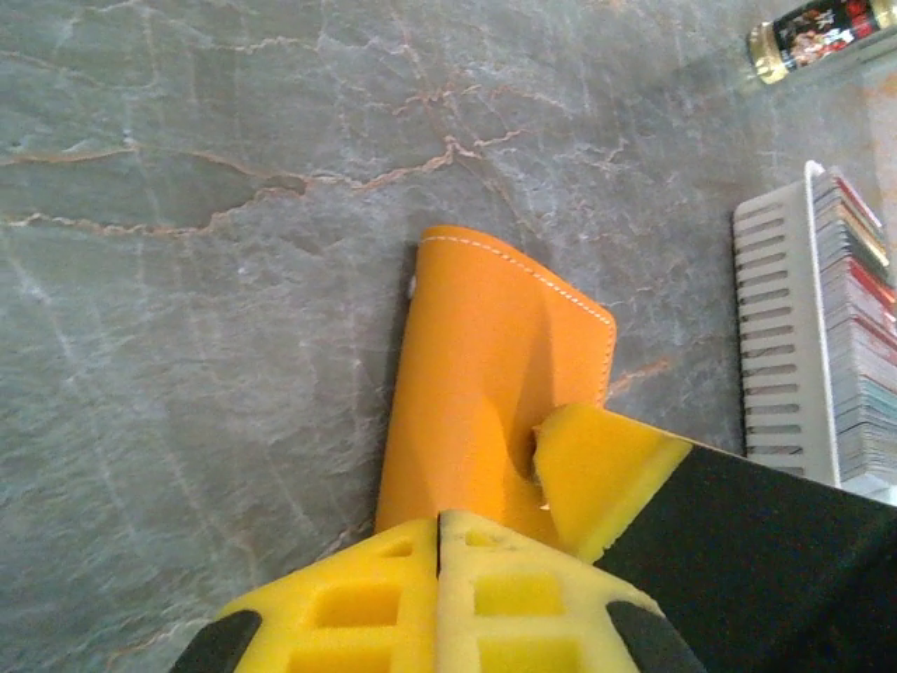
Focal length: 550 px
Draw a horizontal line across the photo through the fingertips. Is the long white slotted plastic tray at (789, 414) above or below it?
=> Above.
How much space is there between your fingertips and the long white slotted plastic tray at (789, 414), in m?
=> 0.23 metres.
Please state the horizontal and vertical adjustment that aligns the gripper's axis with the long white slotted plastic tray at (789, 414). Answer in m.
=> 0.16 metres right and 0.07 metres down.
